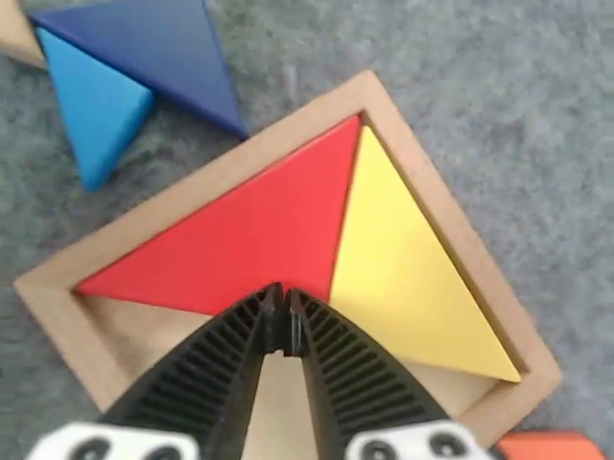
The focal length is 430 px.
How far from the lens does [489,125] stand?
157mm

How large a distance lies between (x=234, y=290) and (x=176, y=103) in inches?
2.29

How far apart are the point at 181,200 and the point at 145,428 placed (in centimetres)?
6.6

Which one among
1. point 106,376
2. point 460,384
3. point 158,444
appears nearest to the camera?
point 158,444

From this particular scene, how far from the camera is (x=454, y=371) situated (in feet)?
0.478

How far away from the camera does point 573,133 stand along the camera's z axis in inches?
6.49

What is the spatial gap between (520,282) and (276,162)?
9.7 cm

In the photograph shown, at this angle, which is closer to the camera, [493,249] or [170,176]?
[170,176]

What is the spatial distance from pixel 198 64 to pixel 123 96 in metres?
0.023

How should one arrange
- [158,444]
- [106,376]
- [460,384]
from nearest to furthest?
[158,444], [106,376], [460,384]

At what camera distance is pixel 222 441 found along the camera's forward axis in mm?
79

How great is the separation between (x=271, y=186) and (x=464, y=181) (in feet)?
0.232

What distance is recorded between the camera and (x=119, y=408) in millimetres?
78

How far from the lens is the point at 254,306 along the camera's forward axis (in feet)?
0.372

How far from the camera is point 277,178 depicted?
0.130m

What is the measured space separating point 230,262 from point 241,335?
28 mm

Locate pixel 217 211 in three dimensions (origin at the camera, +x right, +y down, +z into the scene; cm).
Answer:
(-2.9, -0.6, 12.6)

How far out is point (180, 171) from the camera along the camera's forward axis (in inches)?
5.25

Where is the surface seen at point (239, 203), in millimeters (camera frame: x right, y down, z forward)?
(-23, -8, 128)

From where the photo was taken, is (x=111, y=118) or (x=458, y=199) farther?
(x=458, y=199)

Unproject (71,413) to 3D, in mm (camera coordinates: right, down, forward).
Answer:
(-69, 52, 123)

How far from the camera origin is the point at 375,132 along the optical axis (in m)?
0.139

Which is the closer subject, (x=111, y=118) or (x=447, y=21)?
(x=111, y=118)
